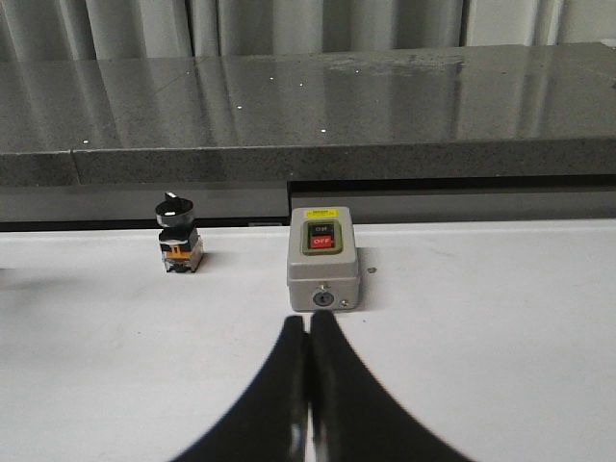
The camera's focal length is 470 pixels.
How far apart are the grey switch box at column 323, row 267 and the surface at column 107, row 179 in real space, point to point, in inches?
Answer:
The distance from the grey switch box at column 323, row 267 to the surface at column 107, row 179 is 10.8in.
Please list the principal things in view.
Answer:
Grey box, small black-and-orange object, white surface, dark slab, dark pointed gripper part
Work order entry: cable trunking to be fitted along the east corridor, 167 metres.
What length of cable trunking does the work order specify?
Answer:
167 metres
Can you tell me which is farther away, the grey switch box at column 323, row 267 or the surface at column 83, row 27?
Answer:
Of the grey switch box at column 323, row 267 and the surface at column 83, row 27, the one farther from the camera is the surface at column 83, row 27.
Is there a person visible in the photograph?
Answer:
No, there is no person visible in the photograph.
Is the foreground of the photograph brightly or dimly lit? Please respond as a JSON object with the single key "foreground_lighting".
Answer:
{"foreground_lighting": "bright"}
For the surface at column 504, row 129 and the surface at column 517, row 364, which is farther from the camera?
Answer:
Looking at the surface at column 504, row 129 and the surface at column 517, row 364, the one further back is the surface at column 504, row 129.
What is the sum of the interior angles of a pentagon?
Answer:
540 degrees
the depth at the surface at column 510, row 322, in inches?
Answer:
In camera coordinates, the surface at column 510, row 322 has a depth of 14.9in.
